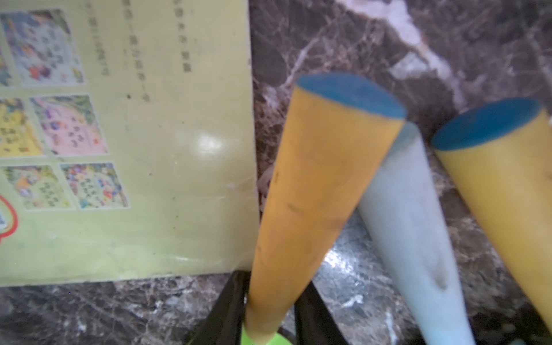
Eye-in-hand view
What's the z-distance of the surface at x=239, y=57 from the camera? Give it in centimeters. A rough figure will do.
about 7 centimeters
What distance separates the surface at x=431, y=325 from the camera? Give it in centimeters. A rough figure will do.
about 7 centimeters
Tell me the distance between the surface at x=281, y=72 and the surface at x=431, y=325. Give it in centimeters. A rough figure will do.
about 11 centimeters
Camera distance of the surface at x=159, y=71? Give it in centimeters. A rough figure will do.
about 7 centimeters
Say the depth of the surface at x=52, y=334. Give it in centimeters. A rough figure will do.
about 11 centimeters
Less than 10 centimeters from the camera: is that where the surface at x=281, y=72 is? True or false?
true
